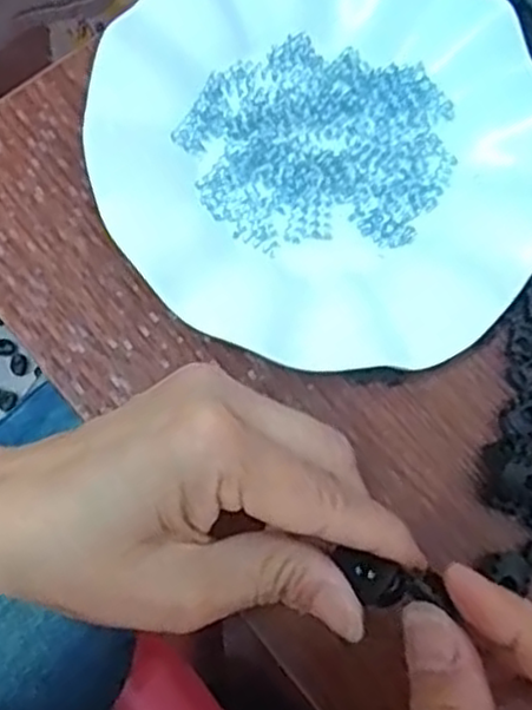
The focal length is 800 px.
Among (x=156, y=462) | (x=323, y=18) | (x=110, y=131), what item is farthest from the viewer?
(x=323, y=18)

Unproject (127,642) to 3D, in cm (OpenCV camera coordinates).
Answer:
(-7.7, 16.0, 44.5)

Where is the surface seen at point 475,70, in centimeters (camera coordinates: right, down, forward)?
(8.7, -11.8, 33.7)

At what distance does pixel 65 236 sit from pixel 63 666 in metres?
0.23

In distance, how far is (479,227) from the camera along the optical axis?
325mm

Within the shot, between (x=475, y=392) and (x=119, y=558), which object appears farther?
(x=475, y=392)

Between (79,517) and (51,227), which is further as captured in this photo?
(51,227)

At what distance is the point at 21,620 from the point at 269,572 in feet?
0.68

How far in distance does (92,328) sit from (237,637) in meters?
0.55

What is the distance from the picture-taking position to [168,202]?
0.31 meters

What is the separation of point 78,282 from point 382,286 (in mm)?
120

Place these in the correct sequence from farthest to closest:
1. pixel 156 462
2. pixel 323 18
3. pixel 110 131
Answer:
pixel 323 18 → pixel 110 131 → pixel 156 462

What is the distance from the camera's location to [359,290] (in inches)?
12.47

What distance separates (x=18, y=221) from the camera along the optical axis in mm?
313

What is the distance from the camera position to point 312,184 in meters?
0.33

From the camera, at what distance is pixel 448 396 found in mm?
323

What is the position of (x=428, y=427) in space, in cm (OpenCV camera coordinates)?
(6.3, 2.8, 31.9)

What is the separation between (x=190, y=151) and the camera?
31.9 centimetres

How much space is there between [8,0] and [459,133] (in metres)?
0.29

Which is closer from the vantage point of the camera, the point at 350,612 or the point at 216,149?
the point at 350,612

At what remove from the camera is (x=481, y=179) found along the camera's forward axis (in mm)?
333

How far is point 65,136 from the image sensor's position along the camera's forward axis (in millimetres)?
325

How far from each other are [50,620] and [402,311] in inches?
9.27
